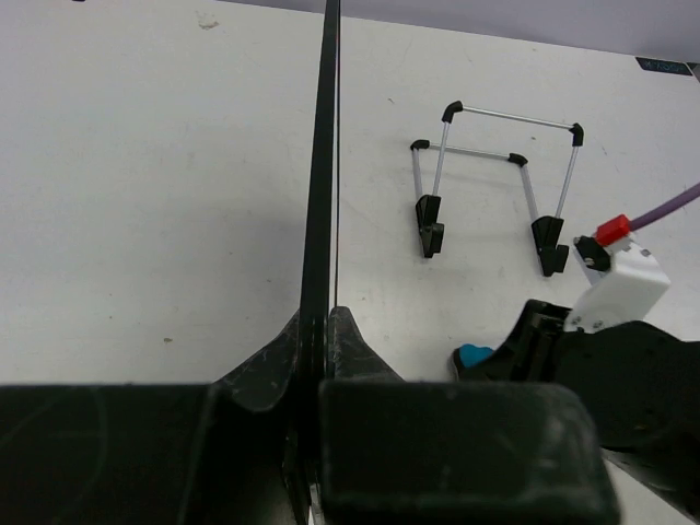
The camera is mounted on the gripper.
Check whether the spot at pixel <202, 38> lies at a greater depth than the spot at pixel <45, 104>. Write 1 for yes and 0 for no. 1
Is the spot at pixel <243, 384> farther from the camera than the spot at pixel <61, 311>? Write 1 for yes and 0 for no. 0
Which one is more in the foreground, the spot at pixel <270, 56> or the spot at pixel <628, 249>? the spot at pixel <628, 249>
